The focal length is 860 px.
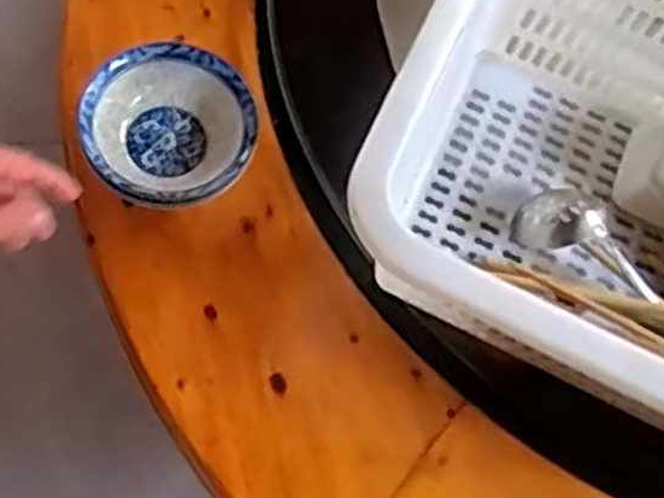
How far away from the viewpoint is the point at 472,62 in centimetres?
84.6

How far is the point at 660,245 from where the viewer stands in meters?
0.807

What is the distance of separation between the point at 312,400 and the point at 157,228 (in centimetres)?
19.7

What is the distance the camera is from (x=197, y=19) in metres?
0.868

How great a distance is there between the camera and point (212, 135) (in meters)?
0.777

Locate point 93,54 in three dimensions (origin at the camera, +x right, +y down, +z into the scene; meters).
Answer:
(-0.236, -0.192, 0.814)

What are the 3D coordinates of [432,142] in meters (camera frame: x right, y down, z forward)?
(0.085, -0.098, 0.801)

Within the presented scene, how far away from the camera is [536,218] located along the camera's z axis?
76.2 centimetres

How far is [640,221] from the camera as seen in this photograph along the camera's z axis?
31.94 inches

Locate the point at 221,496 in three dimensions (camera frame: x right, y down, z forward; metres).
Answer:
(-0.091, 0.190, 0.705)

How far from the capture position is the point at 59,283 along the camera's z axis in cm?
156.1

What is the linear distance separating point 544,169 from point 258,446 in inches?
13.75

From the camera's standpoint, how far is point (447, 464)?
744 millimetres

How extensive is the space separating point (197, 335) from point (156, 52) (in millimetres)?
258

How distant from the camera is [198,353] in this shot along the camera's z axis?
0.737 metres
